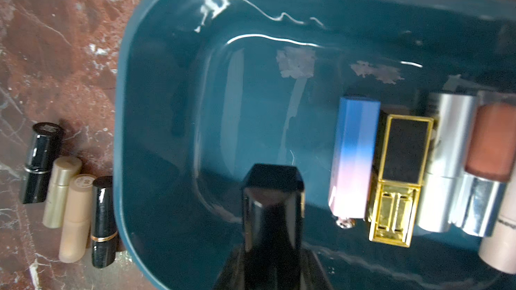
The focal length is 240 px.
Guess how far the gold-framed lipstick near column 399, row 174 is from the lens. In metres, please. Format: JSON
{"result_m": 0.135}

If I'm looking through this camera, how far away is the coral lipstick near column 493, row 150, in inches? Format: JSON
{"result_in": 4.9}

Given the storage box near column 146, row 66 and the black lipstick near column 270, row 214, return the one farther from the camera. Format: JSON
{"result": "storage box"}

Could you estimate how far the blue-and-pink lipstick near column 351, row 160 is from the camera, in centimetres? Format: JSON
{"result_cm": 14.3}

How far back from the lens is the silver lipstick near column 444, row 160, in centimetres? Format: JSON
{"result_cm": 12.9}

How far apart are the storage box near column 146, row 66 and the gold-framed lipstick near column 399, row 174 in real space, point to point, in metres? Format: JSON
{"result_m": 0.149}

